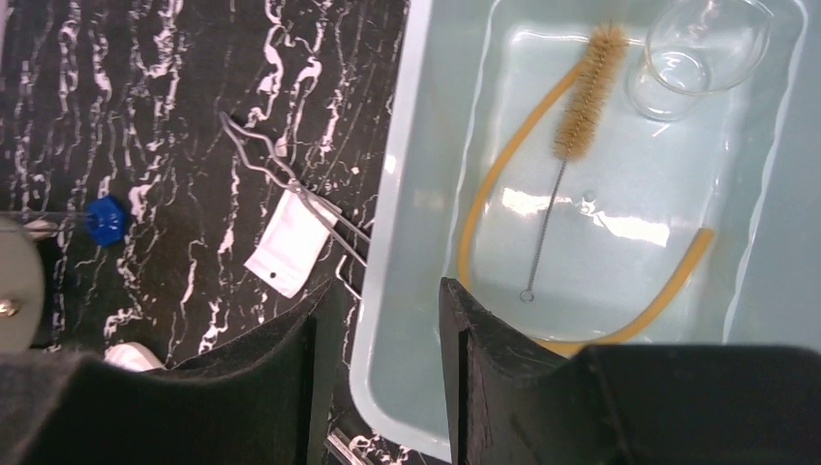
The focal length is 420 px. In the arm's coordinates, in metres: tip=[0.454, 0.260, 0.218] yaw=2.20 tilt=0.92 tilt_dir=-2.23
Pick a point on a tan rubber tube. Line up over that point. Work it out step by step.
Tan rubber tube: at (645, 319)
Where the gripper would land: (482, 257)
Error right in the image ≈ 0.116 m
Error up in the image ≈ -0.044 m
Image right, in the arm's axes = (cos(yaw), sin(yaw)) = (cos(2.20), sin(2.20)) = (-0.589, 0.808)
Image up, in the arm's axes = (-sin(yaw), cos(yaw)) = (-0.808, -0.589)
Move = error right * image right + error up * image up = 0.116 * (-0.589, 0.808) + (-0.044) * (-0.808, -0.589) = (-0.033, 0.120) m
Goal = tip + move = (0.454, 0.260) + (-0.033, 0.120) = (0.421, 0.380) m
Length of the move = sqrt((-0.033)^2 + 0.120^2) = 0.124 m
Lined up before the move (within 0.02 m)? 0.124 >= 0.02, so no
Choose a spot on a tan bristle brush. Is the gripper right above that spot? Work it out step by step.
Tan bristle brush: at (599, 65)
Where the gripper would land: (482, 257)
Error right in the image ≈ 0.086 m
Error up in the image ≈ 0.135 m
Image right, in the arm's axes = (cos(yaw), sin(yaw)) = (cos(2.20), sin(2.20)) = (-0.589, 0.808)
Image up, in the arm's axes = (-sin(yaw), cos(yaw)) = (-0.808, -0.589)
Move = error right * image right + error up * image up = 0.086 * (-0.589, 0.808) + 0.135 * (-0.808, -0.589) = (-0.160, -0.010) m
Goal = tip + move = (0.454, 0.260) + (-0.160, -0.010) = (0.294, 0.250) m
Length of the move = sqrt((-0.160)^2 + (-0.010)^2) = 0.160 m
Lined up (within 0.02 m)? 0.160 >= 0.02, so no
